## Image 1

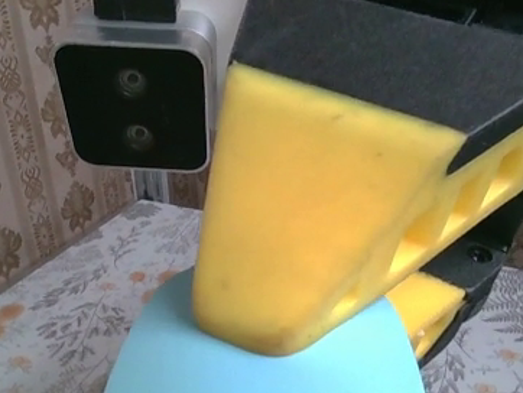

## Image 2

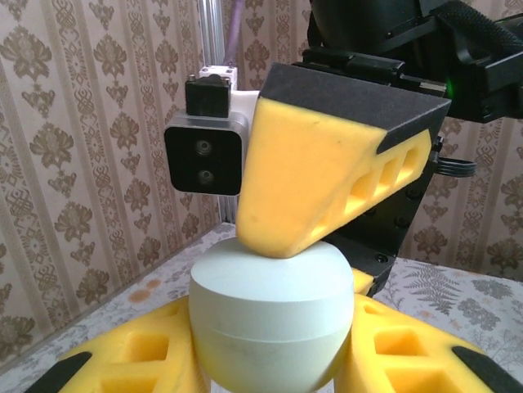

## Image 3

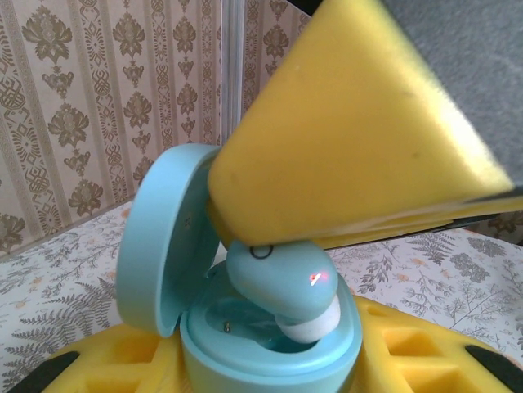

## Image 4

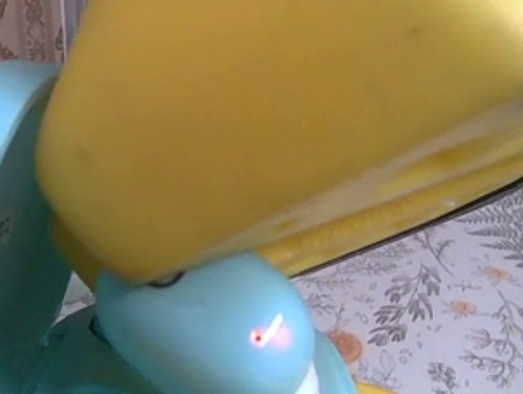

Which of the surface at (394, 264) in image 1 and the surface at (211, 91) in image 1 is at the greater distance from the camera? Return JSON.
{"estimate": "surface at (211, 91) in image 1"}

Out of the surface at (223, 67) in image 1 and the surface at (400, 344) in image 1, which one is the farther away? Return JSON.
{"estimate": "surface at (223, 67) in image 1"}

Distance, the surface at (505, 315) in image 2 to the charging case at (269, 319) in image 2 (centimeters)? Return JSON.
{"estimate_cm": 62.2}

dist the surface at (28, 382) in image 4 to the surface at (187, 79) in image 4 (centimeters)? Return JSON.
{"estimate_cm": 4.1}

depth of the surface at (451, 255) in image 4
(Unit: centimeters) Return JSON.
{"estimate_cm": 57.2}

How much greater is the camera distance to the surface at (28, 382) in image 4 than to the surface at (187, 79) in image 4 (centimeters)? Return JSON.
{"estimate_cm": 2.2}

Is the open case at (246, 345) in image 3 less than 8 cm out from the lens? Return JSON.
{"estimate": true}

